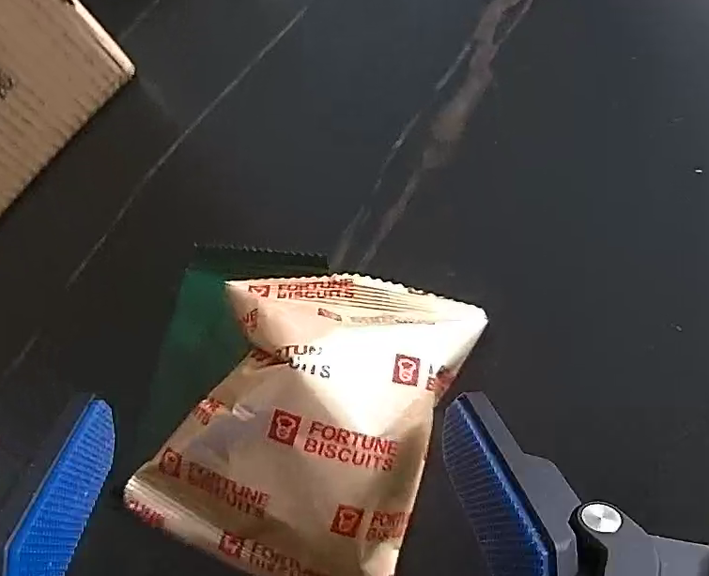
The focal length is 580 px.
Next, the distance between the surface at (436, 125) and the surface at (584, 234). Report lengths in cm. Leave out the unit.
6.4
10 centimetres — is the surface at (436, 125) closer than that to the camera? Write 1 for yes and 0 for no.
0
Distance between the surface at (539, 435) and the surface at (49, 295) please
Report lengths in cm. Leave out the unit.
19.8
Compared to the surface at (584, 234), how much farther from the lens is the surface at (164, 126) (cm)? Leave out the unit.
8.9
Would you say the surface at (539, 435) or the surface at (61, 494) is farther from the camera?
surface at (539, 435)
